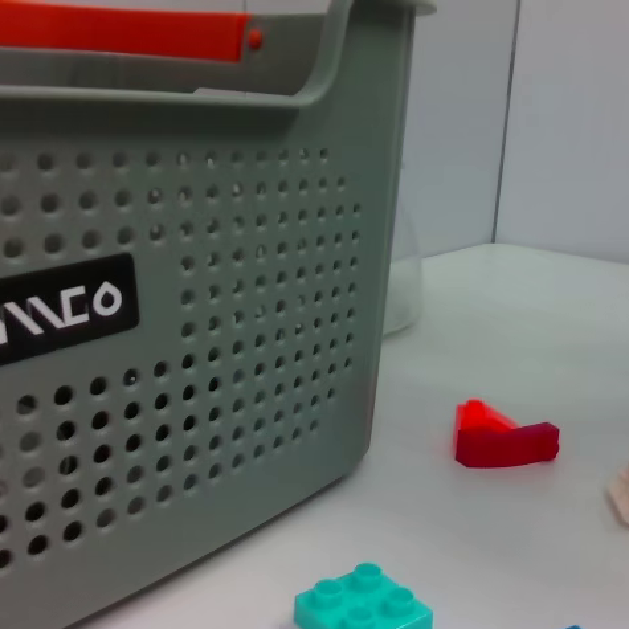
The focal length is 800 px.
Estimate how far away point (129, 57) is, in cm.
43.8
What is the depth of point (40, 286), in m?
0.20
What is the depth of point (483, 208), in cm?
88.6
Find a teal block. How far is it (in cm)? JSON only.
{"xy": [360, 613], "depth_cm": 24.7}
